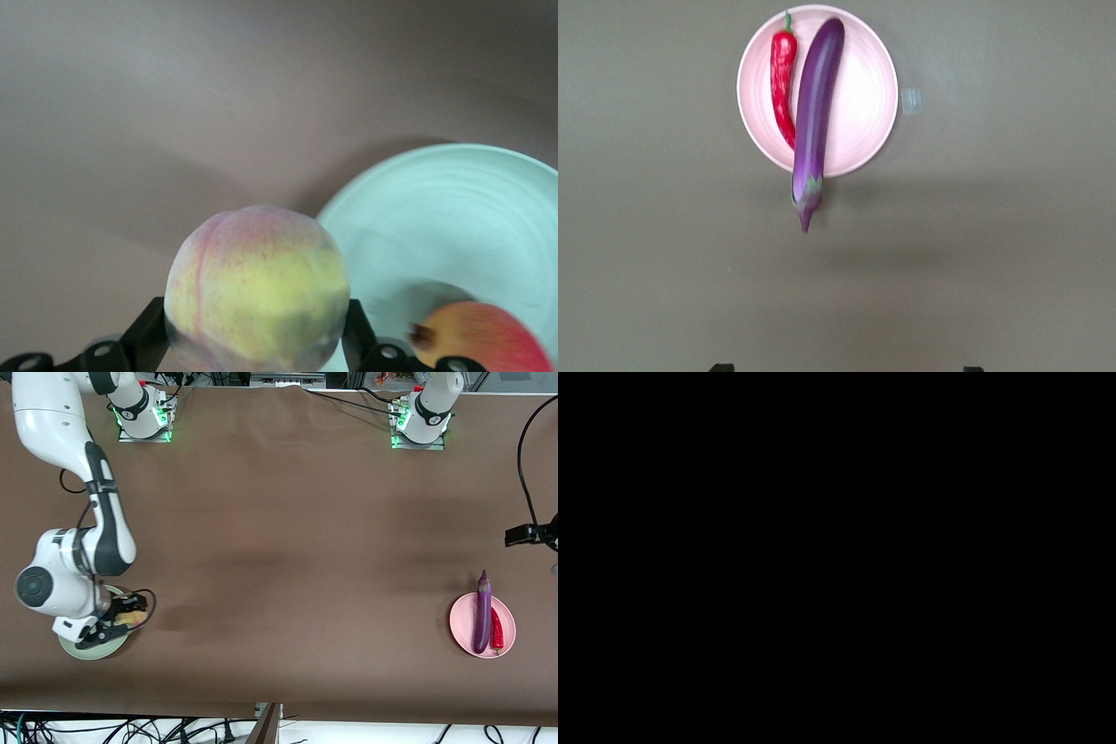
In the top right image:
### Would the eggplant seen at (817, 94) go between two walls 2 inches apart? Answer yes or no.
Yes

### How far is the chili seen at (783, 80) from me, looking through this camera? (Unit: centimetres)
46.4 centimetres

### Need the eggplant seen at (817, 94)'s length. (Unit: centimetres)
23.3 centimetres

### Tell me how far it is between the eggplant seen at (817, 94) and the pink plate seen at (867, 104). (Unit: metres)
0.068 metres

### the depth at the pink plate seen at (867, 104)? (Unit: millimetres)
485 millimetres

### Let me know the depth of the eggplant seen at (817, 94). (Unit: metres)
0.447 metres

